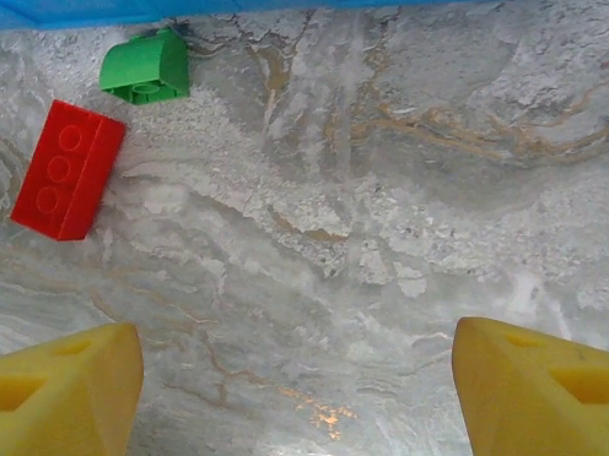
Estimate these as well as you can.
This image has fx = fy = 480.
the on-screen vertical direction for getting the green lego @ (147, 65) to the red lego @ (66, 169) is down
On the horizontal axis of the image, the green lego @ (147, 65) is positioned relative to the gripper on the left.
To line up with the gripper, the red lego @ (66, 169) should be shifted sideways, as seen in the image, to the right.
